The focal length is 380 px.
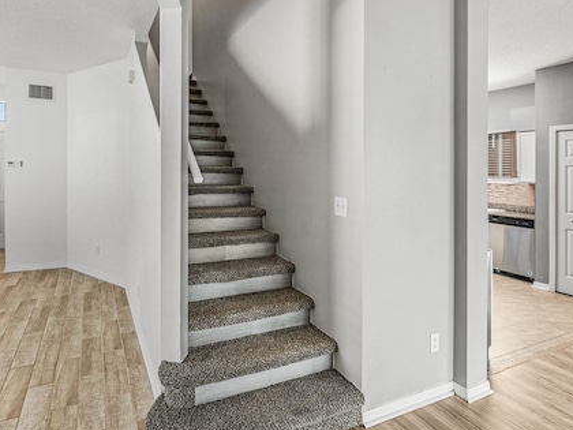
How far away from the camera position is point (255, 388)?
233cm

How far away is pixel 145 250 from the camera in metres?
2.92

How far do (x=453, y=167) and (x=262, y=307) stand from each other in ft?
5.07

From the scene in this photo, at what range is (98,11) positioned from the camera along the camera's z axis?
3.10 meters

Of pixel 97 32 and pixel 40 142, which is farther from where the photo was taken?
pixel 40 142

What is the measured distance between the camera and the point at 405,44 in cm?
231

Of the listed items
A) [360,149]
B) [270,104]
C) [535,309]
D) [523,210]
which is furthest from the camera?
[523,210]

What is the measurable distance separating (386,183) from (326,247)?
572 mm

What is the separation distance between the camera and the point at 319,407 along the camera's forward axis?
2.22 m

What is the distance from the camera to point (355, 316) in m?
2.35

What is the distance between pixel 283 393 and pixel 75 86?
501cm

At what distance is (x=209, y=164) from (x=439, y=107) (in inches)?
89.8

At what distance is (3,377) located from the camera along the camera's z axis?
100 inches

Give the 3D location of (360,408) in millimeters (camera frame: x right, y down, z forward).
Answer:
(401, 1090, 2341)

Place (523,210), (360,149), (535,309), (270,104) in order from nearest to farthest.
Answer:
(360,149) → (270,104) → (535,309) → (523,210)

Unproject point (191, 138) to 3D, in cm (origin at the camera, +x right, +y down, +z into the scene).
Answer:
(-108, -87, 413)

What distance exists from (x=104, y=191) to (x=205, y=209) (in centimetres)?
223

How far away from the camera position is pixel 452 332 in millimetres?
2729

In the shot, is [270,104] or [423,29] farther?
[270,104]

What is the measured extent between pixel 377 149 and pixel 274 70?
52.3 inches

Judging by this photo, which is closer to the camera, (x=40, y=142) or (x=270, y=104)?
(x=270, y=104)

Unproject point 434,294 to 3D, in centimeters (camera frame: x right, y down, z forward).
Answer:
(92, 49, 261)

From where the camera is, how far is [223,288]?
269cm
